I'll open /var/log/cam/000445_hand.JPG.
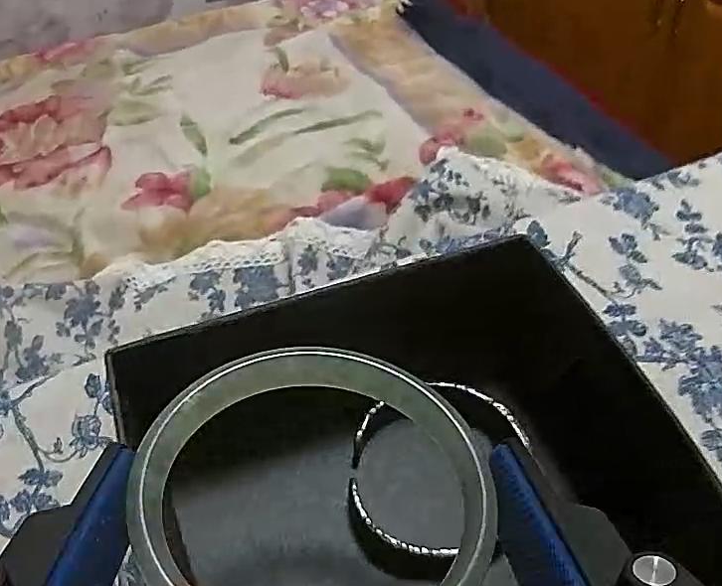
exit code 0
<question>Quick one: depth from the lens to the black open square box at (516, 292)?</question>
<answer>0.188m</answer>
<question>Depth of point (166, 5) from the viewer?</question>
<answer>1.747m</answer>
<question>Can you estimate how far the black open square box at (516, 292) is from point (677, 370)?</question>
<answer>0.090m</answer>
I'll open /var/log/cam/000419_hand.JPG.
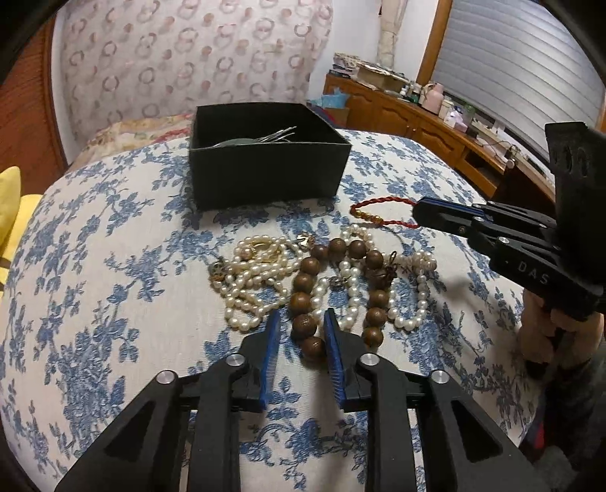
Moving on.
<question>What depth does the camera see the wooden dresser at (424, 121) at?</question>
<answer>1.131m</answer>
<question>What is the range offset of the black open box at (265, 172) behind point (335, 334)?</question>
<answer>0.073m</answer>
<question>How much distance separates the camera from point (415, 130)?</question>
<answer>1.214m</answer>
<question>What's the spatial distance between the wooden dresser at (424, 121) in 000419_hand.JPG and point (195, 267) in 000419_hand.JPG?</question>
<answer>1.550m</answer>
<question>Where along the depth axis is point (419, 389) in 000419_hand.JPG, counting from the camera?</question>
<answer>0.064m</answer>
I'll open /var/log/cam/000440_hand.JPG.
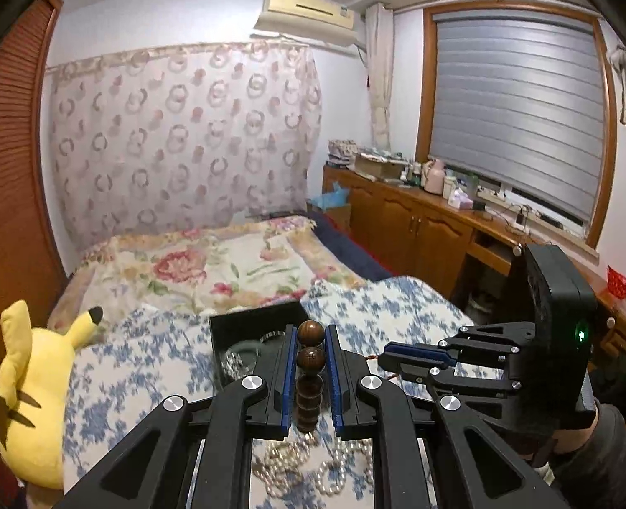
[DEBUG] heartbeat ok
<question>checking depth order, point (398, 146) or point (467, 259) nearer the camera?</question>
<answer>point (467, 259)</answer>
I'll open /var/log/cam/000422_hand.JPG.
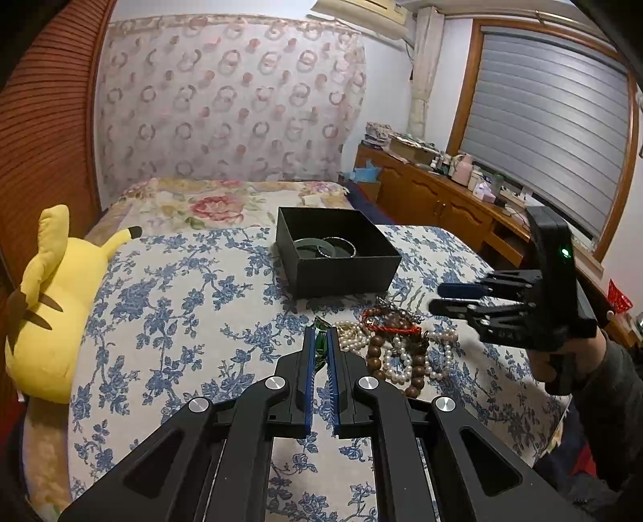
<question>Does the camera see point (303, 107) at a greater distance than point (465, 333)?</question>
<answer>yes</answer>
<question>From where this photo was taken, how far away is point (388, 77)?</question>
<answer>1.781m</answer>
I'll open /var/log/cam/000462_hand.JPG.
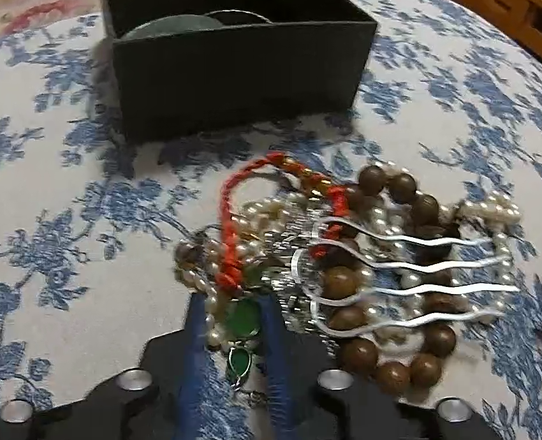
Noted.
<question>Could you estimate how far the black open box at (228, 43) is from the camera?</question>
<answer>0.152m</answer>
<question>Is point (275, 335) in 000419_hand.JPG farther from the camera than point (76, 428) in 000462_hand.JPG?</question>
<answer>yes</answer>
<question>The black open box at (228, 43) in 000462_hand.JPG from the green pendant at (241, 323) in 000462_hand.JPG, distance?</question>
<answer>0.112m</answer>
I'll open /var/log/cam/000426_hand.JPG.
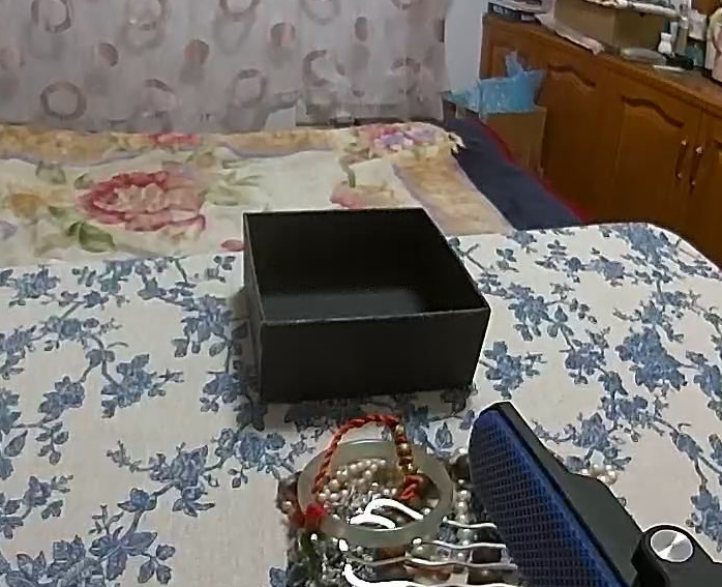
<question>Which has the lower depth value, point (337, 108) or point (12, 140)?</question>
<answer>point (12, 140)</answer>
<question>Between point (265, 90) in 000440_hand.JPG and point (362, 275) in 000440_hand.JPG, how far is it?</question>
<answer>1.689m</answer>
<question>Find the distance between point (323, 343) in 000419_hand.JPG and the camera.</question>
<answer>0.119m</answer>
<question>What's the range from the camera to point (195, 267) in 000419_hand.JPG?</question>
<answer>0.145m</answer>
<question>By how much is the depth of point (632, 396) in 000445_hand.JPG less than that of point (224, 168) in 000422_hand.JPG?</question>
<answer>1.697m</answer>
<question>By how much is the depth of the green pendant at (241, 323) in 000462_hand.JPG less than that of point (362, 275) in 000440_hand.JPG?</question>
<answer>0.954m</answer>
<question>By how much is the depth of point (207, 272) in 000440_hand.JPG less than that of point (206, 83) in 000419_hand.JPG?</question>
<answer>0.376m</answer>
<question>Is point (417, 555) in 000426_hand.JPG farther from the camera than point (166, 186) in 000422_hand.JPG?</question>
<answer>no</answer>
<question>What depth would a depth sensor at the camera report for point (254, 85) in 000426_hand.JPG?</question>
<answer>2.172m</answer>
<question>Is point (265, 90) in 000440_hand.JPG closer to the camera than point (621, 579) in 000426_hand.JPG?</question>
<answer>no</answer>
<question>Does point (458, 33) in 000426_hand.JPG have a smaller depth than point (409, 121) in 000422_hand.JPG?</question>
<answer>no</answer>
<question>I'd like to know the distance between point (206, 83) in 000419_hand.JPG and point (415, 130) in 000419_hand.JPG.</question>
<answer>1.638m</answer>
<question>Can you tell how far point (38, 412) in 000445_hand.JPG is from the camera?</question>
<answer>0.197m</answer>
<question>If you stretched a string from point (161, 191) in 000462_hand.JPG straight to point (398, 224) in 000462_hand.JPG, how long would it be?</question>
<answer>0.103m</answer>
